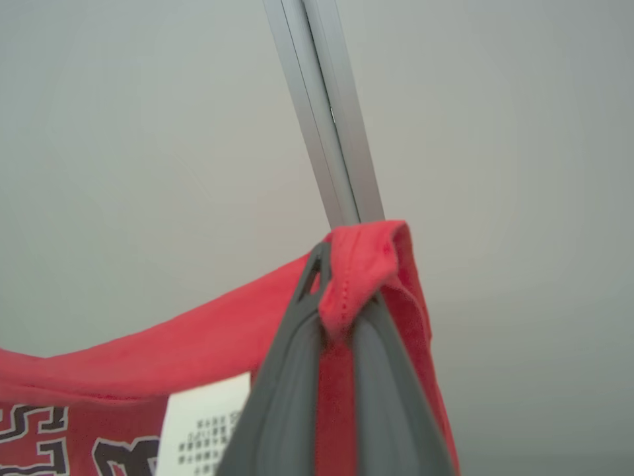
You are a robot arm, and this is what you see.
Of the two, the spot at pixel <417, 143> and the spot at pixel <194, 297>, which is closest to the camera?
The spot at pixel <417, 143>.
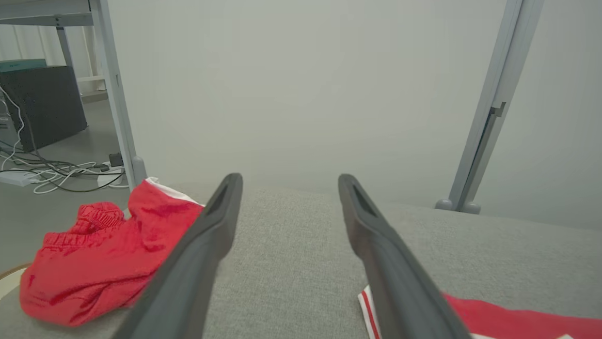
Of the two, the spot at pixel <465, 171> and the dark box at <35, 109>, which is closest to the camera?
The spot at pixel <465, 171>.
